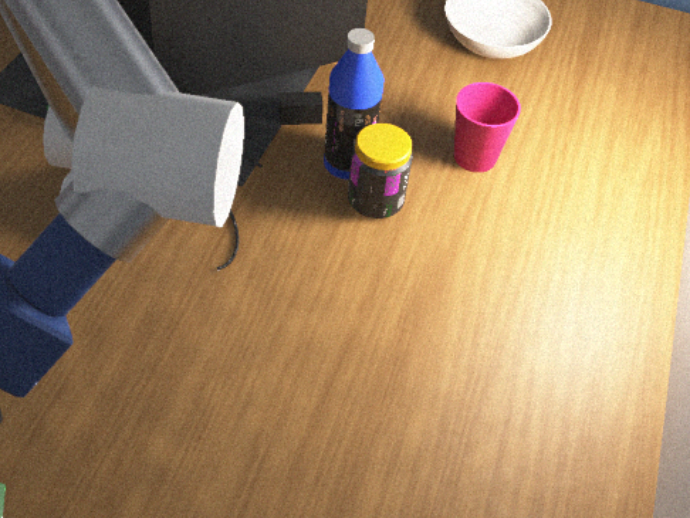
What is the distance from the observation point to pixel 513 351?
1.036 m

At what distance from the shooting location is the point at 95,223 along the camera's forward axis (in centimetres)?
60.2

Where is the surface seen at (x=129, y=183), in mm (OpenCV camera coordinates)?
(-138, -49, 595)

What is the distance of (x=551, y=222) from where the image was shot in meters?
1.158

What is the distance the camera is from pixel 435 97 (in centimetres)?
128.6

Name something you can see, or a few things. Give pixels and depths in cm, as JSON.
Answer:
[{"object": "jar", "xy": [379, 171], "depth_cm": 107.2}, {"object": "block", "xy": [301, 108], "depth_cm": 120.9}]

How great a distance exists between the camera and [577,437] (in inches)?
38.39

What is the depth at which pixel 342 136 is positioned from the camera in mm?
1120

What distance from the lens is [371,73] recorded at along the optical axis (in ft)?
3.470

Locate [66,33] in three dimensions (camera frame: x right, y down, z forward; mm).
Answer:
(-187, -151, 615)

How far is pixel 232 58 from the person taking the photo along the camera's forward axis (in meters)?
1.228

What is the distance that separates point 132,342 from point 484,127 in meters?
0.487
